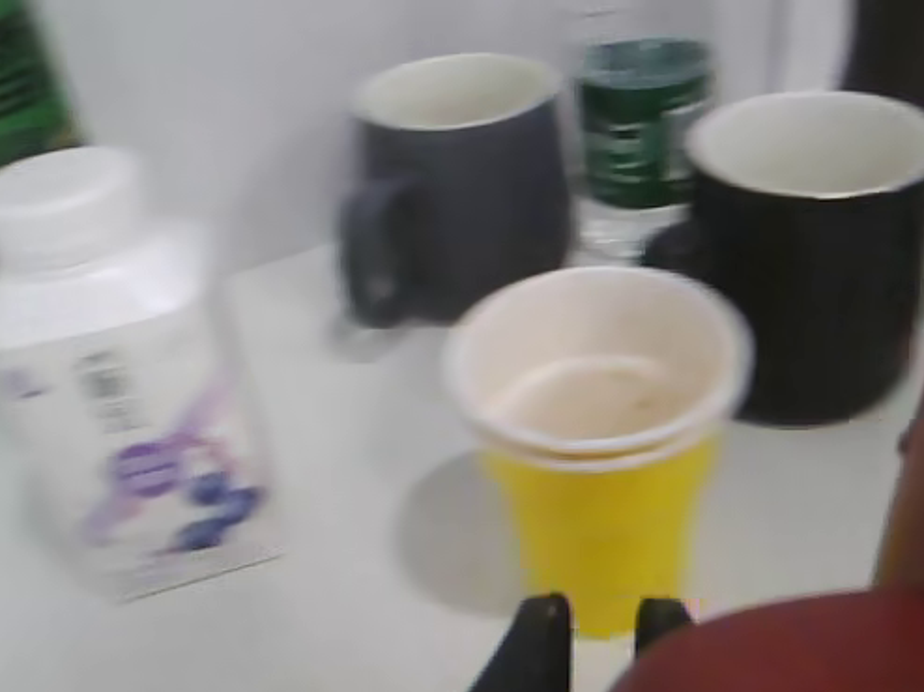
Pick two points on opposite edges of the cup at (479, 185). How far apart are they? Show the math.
True size ~ 8.3 cm
Edges: (350, 196), (565, 179)
Size in the image = sqrt((565 - 350)**2 + (196 - 179)**2) = 216 px
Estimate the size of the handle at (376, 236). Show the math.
True size ~ 5.7 cm
Edges: (376, 180), (376, 326)
Size in the image = 326 - 180 = 146 px
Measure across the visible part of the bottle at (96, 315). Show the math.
True size ~ 12.7 cm
Edges: (49, 155), (177, 585)
Size in the image = sqrt((177 - 49)**2 + (585 - 155)**2) = 449 px
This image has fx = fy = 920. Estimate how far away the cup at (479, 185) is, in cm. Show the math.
Depth = focal length * true size / size in the image = 920 * 8.3 / 216 = 35.4 cm
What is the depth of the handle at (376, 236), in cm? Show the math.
Depth = focal length * true size / size in the image = 920 * 5.7 / 146 = 35.9 cm
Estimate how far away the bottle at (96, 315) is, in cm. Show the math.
Depth = focal length * true size / size in the image = 920 * 12.7 / 449 = 26.0 cm
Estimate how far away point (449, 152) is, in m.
0.327
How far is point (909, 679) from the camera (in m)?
0.070
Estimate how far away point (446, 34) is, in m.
0.413
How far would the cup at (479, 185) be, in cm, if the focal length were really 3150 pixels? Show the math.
Depth = focal length * true size / size in the image = 3150 * 8.3 / 216 = 121.0 cm
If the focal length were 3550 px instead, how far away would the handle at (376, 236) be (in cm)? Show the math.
Depth = focal length * true size / size in the image = 3550 * 5.7 / 146 = 138.6 cm
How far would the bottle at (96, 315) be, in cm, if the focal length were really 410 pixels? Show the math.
Depth = focal length * true size / size in the image = 410 * 12.7 / 449 = 11.6 cm
